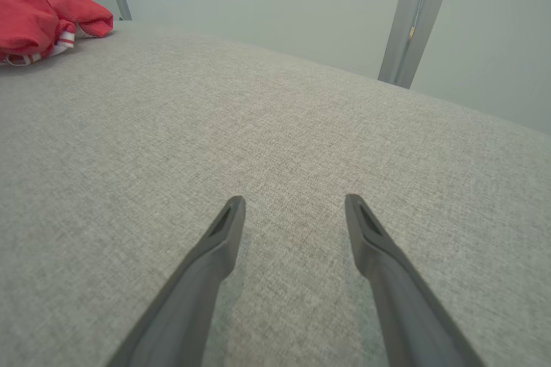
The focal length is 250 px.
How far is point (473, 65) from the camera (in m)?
0.453
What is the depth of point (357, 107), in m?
0.210
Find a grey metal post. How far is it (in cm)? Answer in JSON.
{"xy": [407, 40], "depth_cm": 49.1}
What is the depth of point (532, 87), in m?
0.421
